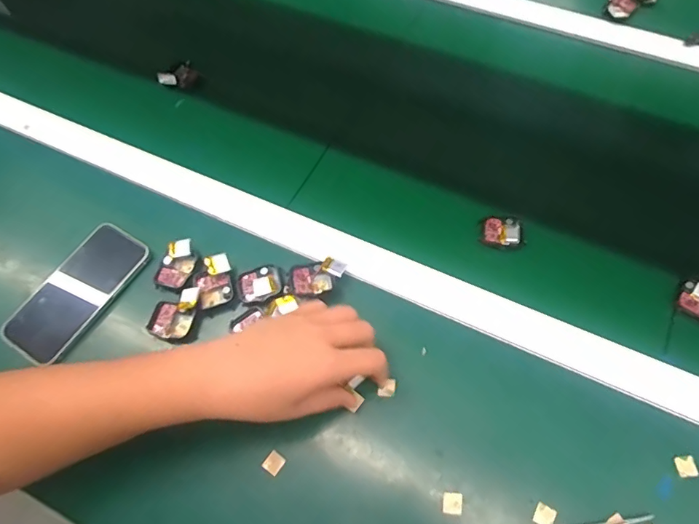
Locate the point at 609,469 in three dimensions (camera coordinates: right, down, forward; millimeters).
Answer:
(218, 174, 376)

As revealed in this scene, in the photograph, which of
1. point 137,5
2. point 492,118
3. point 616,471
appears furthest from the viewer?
point 137,5

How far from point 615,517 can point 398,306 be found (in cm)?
25.1

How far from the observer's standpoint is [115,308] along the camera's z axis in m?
0.508

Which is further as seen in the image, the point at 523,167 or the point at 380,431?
the point at 523,167

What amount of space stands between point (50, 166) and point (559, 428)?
61.9cm

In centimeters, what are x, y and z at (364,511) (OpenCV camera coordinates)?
(1.3, 20.7, 38.9)

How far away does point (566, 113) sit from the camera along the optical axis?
2.116 ft

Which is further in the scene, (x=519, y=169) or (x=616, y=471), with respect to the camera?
(x=519, y=169)

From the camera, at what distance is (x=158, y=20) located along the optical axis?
1.103 metres

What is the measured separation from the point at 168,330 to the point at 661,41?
71.0cm

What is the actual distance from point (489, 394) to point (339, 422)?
137 mm

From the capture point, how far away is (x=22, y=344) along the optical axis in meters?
0.489

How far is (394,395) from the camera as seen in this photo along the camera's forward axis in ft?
1.404

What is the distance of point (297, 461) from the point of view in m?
0.414

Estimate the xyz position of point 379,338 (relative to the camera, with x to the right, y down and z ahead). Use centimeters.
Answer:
(3.0, 7.3, 44.8)

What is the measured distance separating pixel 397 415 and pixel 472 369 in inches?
3.15

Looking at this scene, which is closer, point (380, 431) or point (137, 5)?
point (380, 431)

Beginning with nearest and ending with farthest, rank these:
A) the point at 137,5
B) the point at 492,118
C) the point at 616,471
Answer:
the point at 616,471
the point at 492,118
the point at 137,5

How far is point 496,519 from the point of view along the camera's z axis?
0.373 m

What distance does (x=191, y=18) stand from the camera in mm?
1095

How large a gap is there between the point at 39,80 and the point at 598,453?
810 millimetres

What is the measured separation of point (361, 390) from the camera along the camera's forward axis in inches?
16.91
